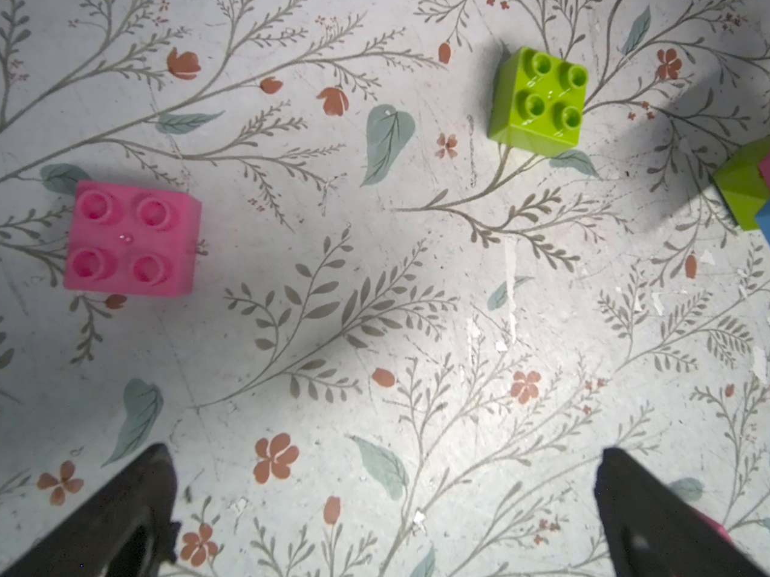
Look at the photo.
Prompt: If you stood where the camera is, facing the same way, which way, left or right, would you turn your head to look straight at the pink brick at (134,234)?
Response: left

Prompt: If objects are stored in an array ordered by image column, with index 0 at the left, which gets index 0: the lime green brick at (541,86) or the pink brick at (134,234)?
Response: the pink brick

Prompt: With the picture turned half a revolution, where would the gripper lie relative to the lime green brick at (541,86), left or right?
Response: right

